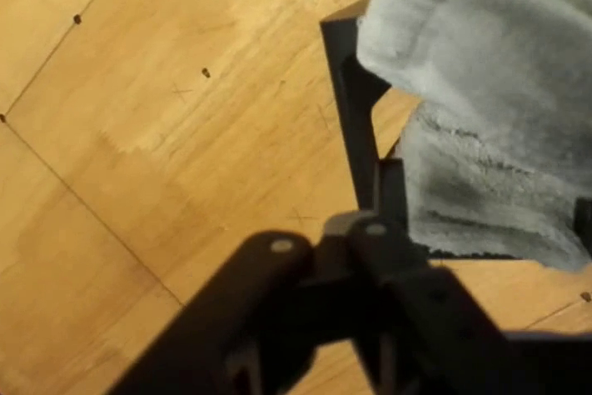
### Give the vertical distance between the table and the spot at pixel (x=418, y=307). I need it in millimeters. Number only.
219

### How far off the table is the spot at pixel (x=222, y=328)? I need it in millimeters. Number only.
228

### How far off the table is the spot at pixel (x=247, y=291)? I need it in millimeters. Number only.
218

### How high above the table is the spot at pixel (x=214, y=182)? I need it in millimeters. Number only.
0

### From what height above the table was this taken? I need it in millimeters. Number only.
293

